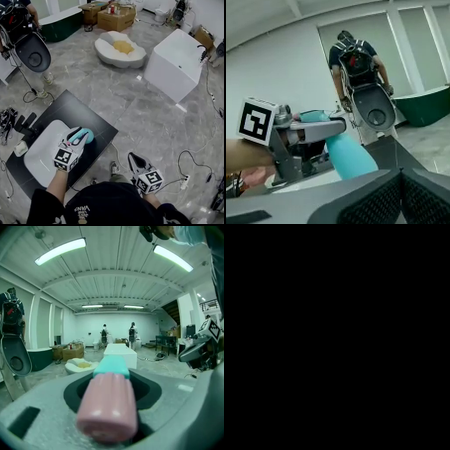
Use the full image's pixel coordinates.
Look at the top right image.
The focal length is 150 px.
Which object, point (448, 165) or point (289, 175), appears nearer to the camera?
point (289, 175)

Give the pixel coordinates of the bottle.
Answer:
(348, 156)

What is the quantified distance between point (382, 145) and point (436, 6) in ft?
13.43

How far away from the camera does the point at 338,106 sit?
9.999 ft

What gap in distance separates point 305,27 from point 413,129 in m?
2.99

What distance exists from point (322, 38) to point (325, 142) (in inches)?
121.87

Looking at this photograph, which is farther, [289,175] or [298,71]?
[298,71]

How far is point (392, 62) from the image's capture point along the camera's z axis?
295.7 cm

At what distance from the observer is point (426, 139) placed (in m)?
1.97

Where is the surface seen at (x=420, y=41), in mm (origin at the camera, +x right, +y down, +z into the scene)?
(1793, -1650, 2808)

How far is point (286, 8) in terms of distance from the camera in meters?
2.62

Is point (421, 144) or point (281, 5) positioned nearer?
point (421, 144)

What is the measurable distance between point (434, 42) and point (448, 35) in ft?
1.83

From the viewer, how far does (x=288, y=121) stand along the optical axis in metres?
0.30

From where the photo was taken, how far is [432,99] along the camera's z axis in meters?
2.35

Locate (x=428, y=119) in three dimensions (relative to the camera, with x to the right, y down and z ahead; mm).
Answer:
(1622, 173, 2390)

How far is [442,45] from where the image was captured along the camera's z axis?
2.68 metres

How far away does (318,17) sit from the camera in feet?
9.52
